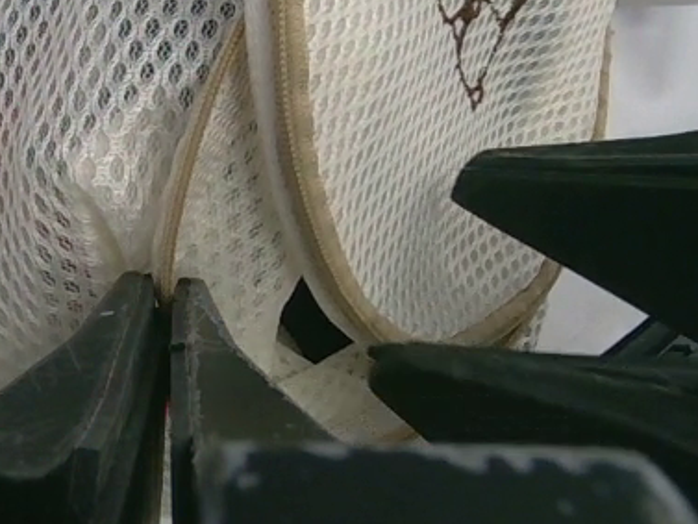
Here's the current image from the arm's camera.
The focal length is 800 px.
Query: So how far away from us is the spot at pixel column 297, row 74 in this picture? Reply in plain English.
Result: 0.129 meters or so.
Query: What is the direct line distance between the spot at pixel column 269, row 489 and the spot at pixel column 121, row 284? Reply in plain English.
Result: My estimate is 0.104 meters.
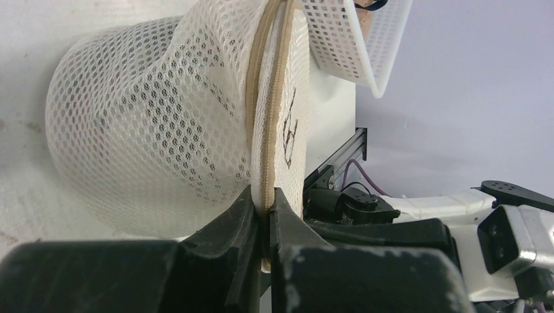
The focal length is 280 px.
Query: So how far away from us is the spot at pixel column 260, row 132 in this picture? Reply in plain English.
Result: 0.112 meters or so.
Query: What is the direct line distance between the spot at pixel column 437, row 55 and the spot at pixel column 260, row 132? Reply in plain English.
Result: My estimate is 0.625 meters.
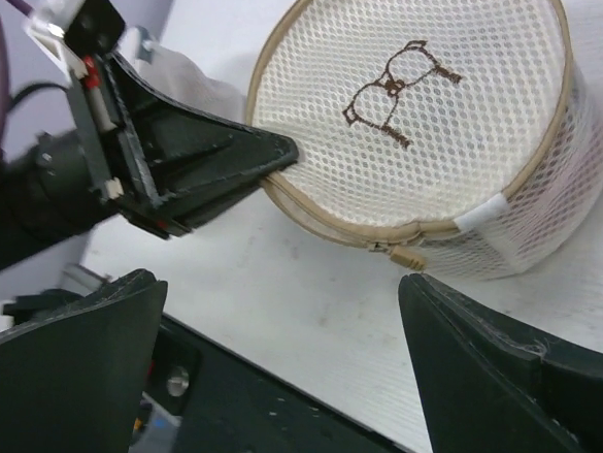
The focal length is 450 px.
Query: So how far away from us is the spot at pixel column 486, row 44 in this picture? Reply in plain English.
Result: 0.209 meters or so.
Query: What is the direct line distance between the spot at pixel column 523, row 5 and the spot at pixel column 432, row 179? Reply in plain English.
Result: My estimate is 0.087 meters.
